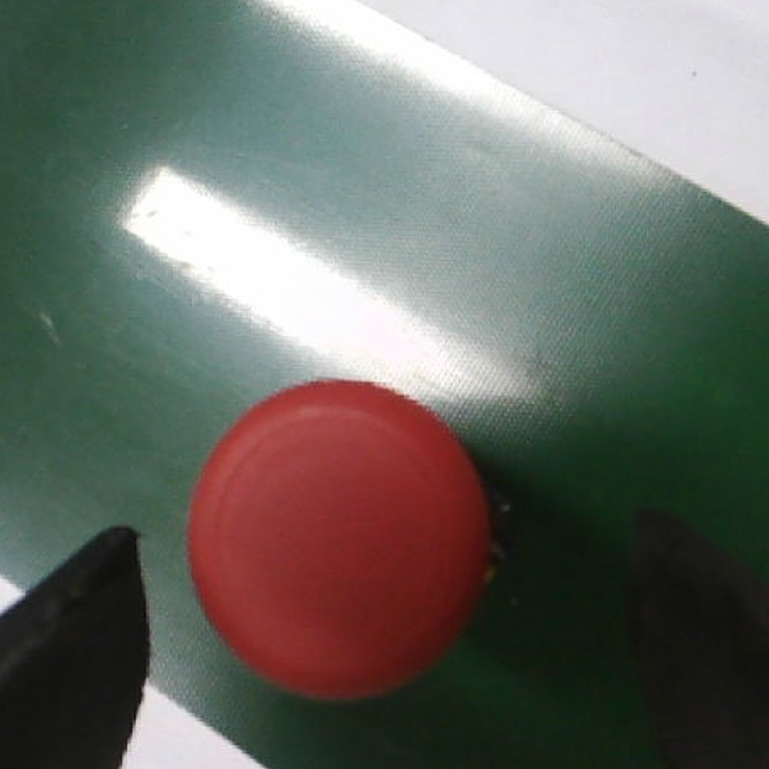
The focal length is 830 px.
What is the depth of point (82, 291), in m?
0.19
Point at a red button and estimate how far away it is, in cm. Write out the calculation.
Location: (342, 528)
Edges: (339, 382), (339, 698)
Size in pixels = 698 − 382 = 316 px
True size ≈ 3.8 cm
Depth = focal length × true size / size in pixels = 830 × 3.8 / 316 = 10.0 cm
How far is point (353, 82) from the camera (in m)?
0.18
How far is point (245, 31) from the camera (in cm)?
18.8
